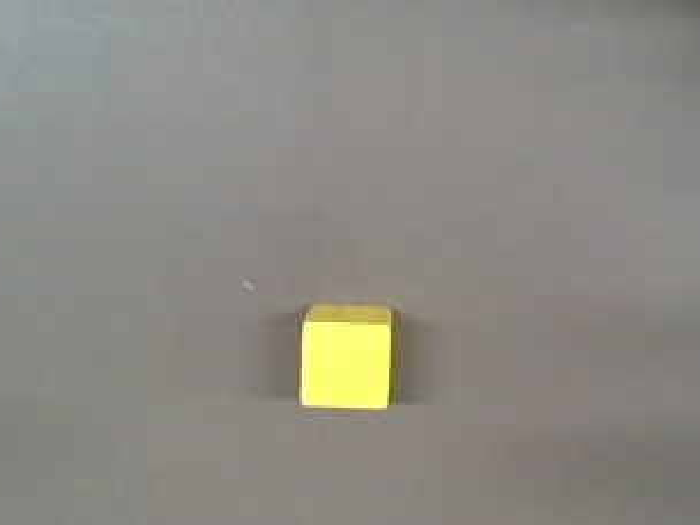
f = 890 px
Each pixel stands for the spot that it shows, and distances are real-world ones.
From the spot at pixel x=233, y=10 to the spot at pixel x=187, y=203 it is 115 mm.
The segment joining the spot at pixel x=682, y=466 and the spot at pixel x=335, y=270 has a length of 250 mm.
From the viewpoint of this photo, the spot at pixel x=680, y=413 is 538 mm away.
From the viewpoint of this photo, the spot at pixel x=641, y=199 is 520 mm away.
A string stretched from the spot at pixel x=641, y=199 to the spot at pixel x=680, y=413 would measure 137 mm.
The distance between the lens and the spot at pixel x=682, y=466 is 543 mm.
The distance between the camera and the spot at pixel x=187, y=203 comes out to 539 mm.
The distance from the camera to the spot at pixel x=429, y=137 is 523 mm.
